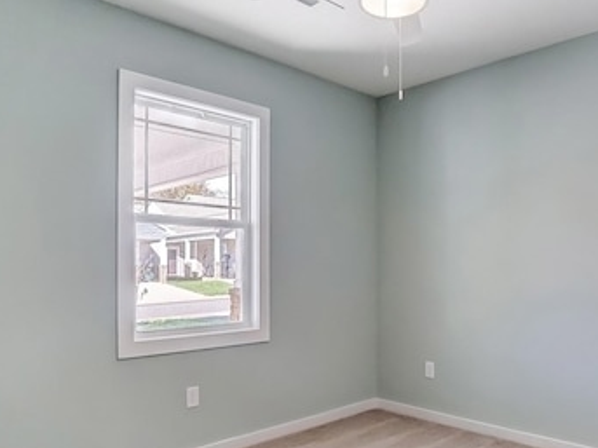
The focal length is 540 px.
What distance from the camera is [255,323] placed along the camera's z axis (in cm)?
364

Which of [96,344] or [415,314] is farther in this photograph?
[415,314]

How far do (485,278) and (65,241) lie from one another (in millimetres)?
2582

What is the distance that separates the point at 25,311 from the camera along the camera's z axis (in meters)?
2.75

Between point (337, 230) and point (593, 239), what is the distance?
1.83m

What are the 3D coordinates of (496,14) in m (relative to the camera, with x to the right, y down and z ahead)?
(1.11, -1.17, 2.96)

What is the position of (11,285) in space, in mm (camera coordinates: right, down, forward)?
(-1336, 298, 2727)

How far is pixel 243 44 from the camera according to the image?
11.7 feet

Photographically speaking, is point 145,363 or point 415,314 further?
point 415,314

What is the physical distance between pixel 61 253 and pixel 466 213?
2.54 m

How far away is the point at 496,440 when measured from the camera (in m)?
3.36

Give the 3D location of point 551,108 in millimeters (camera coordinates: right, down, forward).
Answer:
(1618, -735, 3280)

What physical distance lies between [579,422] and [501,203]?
4.90 feet

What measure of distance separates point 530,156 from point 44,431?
10.5 ft

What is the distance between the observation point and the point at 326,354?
3.98 metres

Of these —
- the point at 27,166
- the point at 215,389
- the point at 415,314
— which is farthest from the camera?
the point at 415,314

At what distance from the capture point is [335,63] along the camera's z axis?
3.80 metres

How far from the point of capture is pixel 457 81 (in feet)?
12.6

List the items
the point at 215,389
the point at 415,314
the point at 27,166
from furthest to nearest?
the point at 415,314 → the point at 215,389 → the point at 27,166

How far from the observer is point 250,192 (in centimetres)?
371

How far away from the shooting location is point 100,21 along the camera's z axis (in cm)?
308

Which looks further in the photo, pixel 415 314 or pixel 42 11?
pixel 415 314

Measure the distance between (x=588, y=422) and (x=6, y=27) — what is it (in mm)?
3765
